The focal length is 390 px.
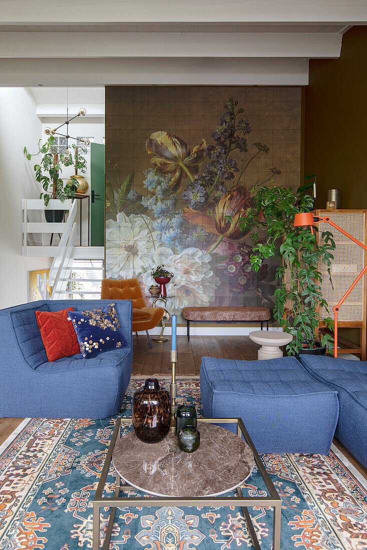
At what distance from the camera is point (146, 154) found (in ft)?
19.4

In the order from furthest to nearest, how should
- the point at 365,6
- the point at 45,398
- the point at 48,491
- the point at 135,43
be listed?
the point at 135,43, the point at 365,6, the point at 45,398, the point at 48,491

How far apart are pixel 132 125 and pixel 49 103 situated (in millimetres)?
2872

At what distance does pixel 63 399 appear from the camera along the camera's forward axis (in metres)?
2.67

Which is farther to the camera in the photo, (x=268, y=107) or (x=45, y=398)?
(x=268, y=107)

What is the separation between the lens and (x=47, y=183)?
7066mm

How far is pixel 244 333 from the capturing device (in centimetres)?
597

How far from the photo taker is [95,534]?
1.37m

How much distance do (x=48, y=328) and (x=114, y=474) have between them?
4.10ft

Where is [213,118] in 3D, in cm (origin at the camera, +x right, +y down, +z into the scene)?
(45, -234, 587)

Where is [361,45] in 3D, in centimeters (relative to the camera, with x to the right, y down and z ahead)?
(192, -248, 423)

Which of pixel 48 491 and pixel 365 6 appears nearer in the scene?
pixel 48 491

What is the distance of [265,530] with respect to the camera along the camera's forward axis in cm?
171

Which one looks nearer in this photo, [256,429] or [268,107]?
[256,429]

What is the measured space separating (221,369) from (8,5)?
4194 millimetres

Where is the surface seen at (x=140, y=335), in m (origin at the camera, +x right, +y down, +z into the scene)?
(-0.65, 0.92, 5.97)

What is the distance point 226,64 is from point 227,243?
101 inches

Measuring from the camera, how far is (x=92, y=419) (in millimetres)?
2779

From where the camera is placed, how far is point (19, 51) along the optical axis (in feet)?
16.6

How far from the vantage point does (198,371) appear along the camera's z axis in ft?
12.9

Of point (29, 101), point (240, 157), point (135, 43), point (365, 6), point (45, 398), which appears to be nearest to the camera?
point (45, 398)

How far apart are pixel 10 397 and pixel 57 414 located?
0.34 metres

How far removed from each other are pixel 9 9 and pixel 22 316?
130 inches
